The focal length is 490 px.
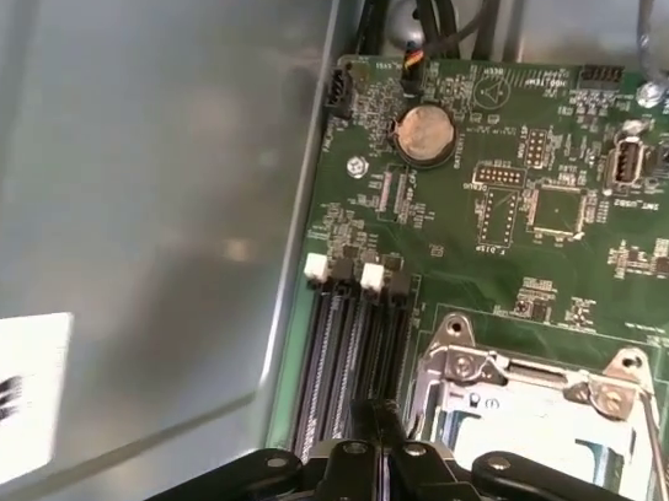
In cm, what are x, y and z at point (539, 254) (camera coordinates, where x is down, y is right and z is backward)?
(0.1, 6.9, -16.3)

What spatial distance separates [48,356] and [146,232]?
33 mm

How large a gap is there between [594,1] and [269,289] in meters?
0.16

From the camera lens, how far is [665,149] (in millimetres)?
150

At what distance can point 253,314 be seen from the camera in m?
0.17

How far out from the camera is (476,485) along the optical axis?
0.336ft

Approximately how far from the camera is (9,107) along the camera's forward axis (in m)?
0.07

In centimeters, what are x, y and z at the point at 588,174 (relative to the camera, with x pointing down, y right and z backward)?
(-2.5, 8.4, -16.1)

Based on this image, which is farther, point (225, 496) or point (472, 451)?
point (472, 451)

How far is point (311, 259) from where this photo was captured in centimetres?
16.7

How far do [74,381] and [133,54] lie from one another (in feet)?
0.21

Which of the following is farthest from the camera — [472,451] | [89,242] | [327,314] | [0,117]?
[327,314]

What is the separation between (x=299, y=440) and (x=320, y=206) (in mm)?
88

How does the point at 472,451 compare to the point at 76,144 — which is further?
the point at 472,451

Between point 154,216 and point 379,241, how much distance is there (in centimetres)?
9.0

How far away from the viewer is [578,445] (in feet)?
0.48

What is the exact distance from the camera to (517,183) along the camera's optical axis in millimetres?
167

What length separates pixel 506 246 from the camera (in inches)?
6.54

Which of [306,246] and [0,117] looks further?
[306,246]

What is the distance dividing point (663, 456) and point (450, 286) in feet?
0.27

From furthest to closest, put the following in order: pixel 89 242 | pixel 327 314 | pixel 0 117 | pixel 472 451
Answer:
pixel 327 314 > pixel 472 451 > pixel 89 242 > pixel 0 117

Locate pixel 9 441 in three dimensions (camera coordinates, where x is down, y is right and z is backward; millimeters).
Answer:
(33, -57, -83)

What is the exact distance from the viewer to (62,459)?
95 millimetres
